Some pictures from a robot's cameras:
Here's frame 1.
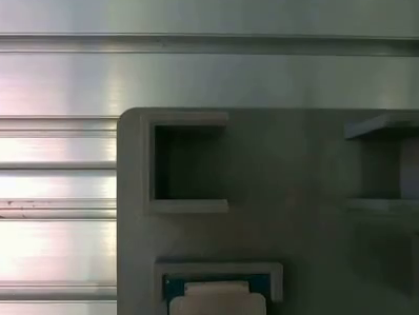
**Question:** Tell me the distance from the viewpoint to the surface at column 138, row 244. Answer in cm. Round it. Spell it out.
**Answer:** nineteen centimetres

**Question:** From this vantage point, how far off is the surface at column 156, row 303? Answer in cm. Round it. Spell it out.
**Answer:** eighteen centimetres

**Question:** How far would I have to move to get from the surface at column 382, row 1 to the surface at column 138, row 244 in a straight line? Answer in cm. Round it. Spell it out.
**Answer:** seventeen centimetres

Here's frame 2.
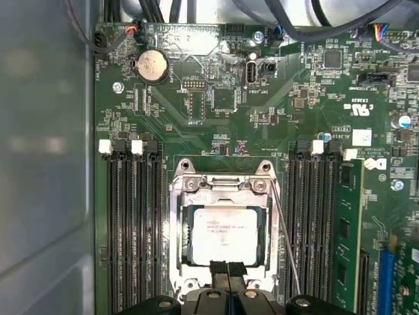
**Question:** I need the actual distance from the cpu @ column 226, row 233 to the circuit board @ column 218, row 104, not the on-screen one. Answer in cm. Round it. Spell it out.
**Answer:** nine centimetres

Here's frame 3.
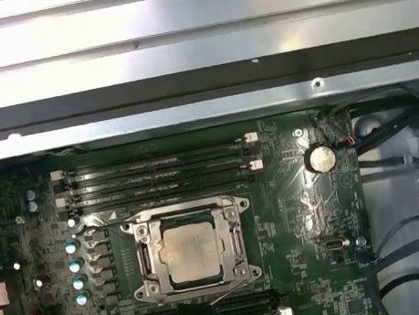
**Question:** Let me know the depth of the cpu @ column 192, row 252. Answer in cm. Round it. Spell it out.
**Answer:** twenty-eight centimetres

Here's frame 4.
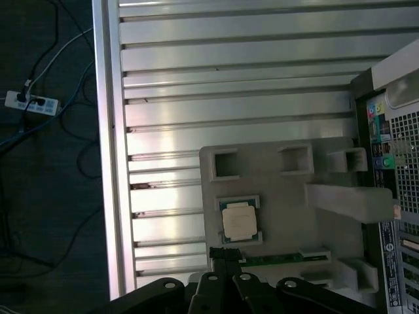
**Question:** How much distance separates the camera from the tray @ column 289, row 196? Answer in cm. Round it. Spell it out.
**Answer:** thirty-five centimetres

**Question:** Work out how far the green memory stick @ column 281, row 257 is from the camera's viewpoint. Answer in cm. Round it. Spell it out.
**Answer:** thirty-four centimetres

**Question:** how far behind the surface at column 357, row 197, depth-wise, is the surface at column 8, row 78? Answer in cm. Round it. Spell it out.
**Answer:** ninety-three centimetres

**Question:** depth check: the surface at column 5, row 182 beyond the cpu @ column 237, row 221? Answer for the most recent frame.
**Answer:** yep

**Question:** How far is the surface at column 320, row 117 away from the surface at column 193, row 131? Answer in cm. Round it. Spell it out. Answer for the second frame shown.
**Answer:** nine centimetres

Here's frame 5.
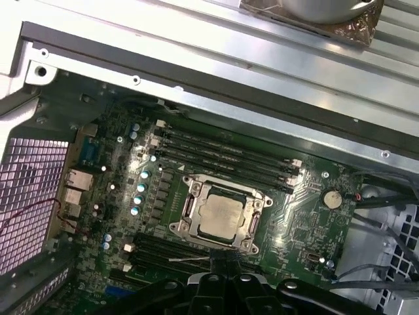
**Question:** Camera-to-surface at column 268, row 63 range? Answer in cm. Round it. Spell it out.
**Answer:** thirty-one centimetres

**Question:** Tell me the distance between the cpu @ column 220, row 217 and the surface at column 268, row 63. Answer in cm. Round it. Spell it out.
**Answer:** nineteen centimetres

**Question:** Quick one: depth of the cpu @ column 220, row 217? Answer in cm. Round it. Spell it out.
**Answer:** twenty-nine centimetres

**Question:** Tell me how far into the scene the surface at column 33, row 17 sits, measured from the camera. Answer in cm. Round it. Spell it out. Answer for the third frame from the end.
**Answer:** thirty-one centimetres

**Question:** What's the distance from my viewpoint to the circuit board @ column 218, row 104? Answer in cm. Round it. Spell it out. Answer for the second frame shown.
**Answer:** twenty-one centimetres

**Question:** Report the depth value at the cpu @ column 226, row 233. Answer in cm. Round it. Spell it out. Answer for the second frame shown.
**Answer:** twenty centimetres

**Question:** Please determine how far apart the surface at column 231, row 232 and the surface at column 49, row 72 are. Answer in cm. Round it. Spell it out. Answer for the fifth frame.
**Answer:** twenty-two centimetres

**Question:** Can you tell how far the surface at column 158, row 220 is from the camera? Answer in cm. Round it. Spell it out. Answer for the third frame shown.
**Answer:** twenty-eight centimetres

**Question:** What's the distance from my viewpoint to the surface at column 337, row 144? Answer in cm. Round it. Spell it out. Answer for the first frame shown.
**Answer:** twenty centimetres

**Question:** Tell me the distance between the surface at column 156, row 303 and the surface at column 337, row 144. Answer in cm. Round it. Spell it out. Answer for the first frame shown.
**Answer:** eleven centimetres

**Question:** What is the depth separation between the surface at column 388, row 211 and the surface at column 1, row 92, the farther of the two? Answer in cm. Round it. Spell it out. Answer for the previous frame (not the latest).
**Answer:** ninety-four centimetres

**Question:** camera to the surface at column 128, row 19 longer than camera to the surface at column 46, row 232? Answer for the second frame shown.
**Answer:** yep

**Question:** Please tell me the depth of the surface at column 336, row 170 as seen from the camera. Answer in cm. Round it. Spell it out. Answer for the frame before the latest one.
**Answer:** thirty-four centimetres

